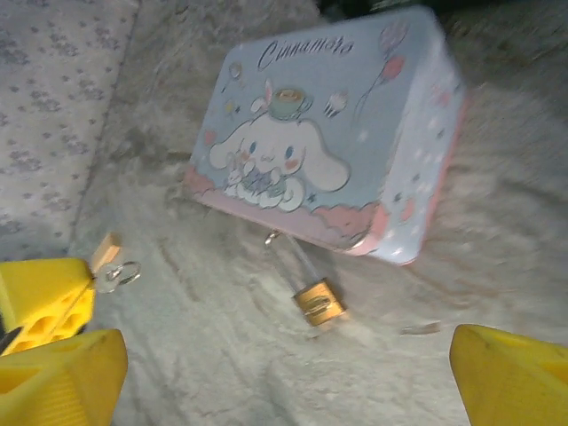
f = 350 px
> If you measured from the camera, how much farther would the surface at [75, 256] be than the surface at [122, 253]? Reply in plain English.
Approximately 11.6 cm.
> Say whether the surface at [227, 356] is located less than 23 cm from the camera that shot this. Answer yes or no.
no
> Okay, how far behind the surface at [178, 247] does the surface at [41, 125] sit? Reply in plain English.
Looks like 23.4 cm.
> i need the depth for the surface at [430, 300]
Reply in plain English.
20.6 cm or so.
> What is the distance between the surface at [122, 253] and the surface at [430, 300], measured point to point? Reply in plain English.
That's roughly 42.3 cm.
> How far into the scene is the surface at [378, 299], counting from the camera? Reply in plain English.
The surface at [378, 299] sits about 22.8 cm away.
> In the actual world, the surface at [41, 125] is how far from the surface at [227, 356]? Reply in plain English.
The distance is about 58.9 cm.
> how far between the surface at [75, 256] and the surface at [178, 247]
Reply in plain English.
Estimated: 32.2 cm.
